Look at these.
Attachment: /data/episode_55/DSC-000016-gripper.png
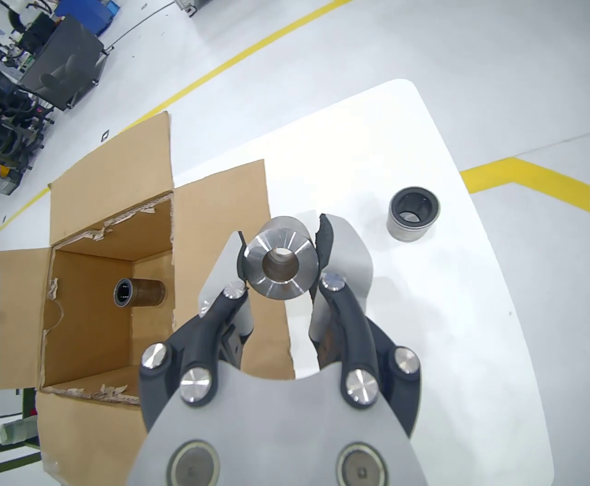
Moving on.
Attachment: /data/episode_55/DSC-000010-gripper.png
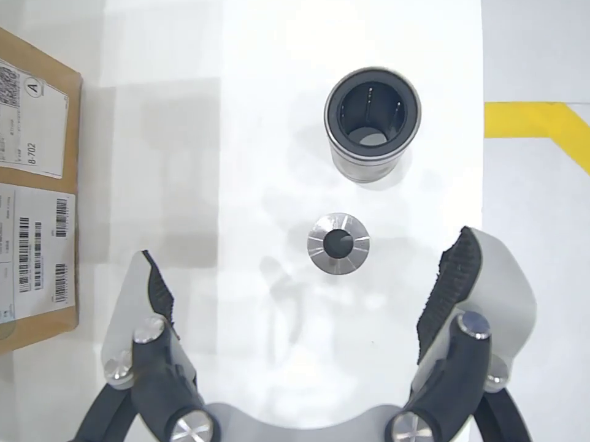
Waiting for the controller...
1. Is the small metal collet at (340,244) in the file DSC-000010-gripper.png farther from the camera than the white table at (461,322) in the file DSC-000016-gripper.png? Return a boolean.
False
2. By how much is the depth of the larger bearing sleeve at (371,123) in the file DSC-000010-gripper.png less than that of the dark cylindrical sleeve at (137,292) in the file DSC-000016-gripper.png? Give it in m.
0.163 metres
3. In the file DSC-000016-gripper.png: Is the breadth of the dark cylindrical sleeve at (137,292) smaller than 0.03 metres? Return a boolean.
False
